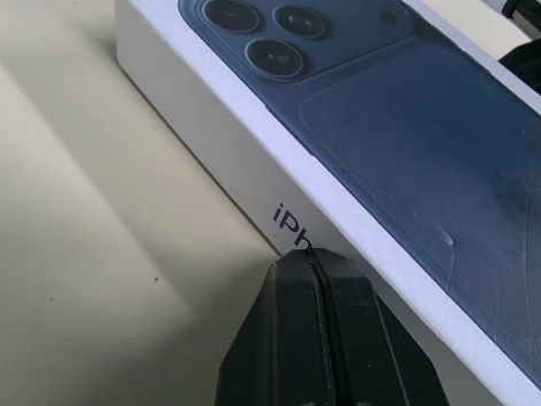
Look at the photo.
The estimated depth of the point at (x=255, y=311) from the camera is 7.2 centimetres.
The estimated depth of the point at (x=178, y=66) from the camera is 11.0 centimetres.
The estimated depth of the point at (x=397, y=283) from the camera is 8.5 centimetres.
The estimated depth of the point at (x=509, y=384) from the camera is 7.8 centimetres.
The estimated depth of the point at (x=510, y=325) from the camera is 8.6 centimetres.
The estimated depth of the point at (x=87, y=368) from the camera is 8.4 centimetres.
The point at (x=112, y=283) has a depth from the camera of 9.6 centimetres.
